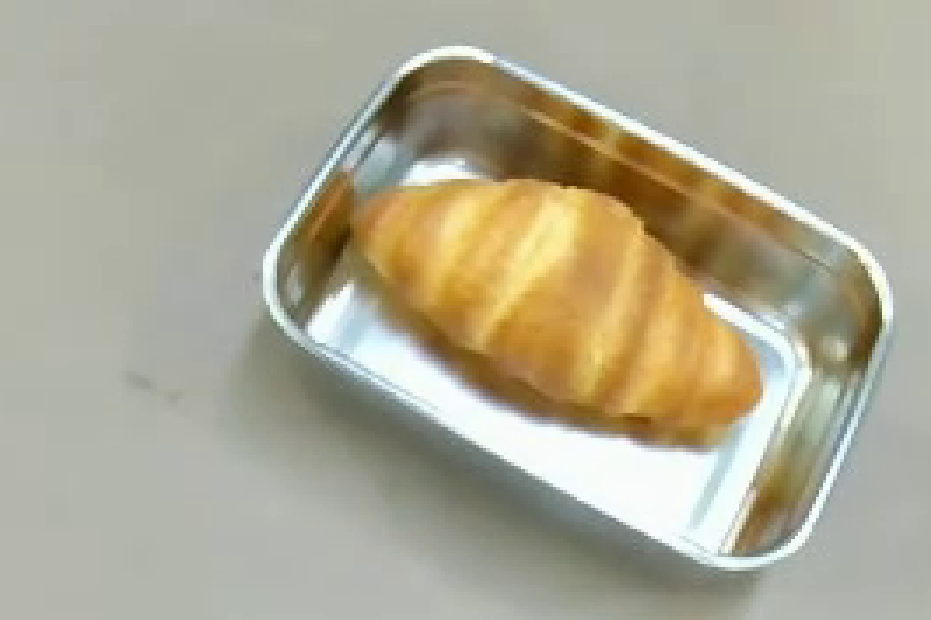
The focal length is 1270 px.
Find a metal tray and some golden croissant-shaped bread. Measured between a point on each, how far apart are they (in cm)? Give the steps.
Metal tray: pixel (736, 506), depth ≈ 41.9 cm
Golden croissant-shaped bread: pixel (540, 278), depth ≈ 40.3 cm
Offset in the image plane ≈ 10.1 cm
Depth offset = 41.9 - 40.3 = 1.6 cm
Total distance = √(offset in the image plane² + depth offset²) = √(10.1² + 1.6²) = 10.2 cm
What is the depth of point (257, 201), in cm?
45.2
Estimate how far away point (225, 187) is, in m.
0.453
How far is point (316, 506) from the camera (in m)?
0.413
